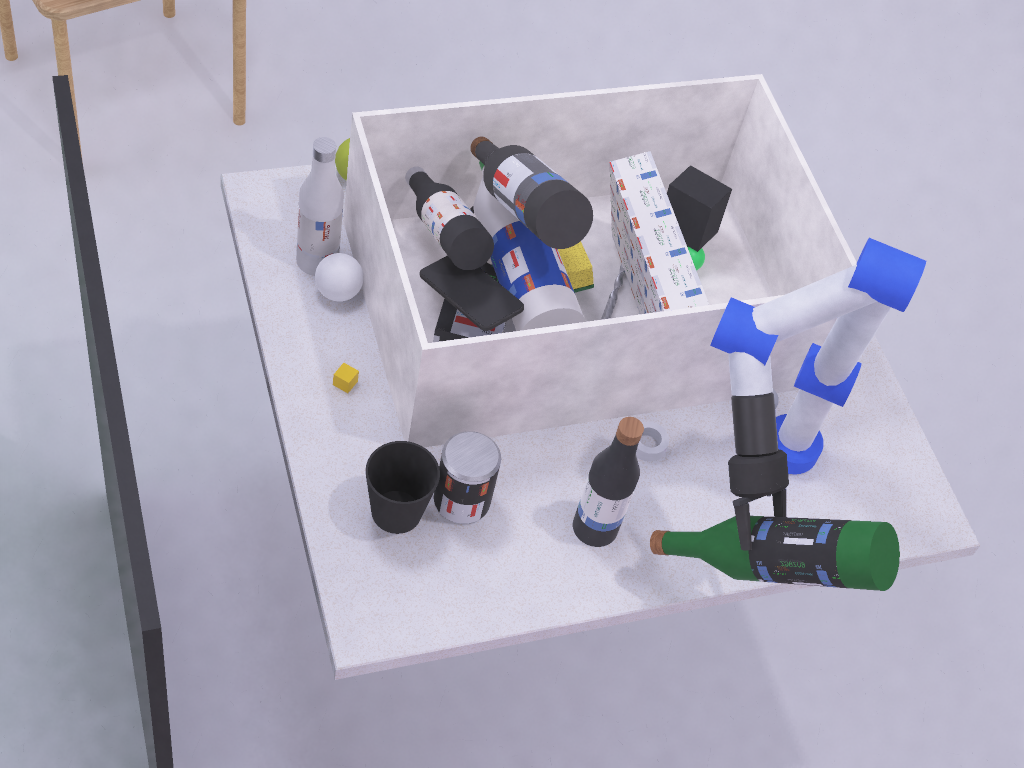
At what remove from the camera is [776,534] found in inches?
70.01

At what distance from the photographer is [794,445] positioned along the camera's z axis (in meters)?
2.087

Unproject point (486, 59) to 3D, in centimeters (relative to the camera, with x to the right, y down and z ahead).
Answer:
(-6.1, -77.6, 374.3)

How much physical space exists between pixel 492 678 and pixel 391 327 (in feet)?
3.229

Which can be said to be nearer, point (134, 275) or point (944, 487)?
point (944, 487)

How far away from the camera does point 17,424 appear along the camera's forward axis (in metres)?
2.974

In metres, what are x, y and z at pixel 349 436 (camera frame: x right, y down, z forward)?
(-0.213, 0.069, 2.052)

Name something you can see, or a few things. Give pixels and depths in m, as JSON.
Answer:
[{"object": "box", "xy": [651, 239], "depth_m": 2.069}]

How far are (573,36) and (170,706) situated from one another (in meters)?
1.956

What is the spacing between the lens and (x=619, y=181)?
2116mm

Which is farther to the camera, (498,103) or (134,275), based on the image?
(134,275)

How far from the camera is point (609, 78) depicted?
376.5 cm

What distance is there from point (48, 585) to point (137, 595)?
1.227 meters

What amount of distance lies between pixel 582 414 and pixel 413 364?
0.911 ft

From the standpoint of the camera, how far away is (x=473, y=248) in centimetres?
200.5

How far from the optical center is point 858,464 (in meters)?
2.142

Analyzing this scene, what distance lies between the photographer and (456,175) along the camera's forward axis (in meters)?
2.236

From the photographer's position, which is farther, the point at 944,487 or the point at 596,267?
the point at 596,267
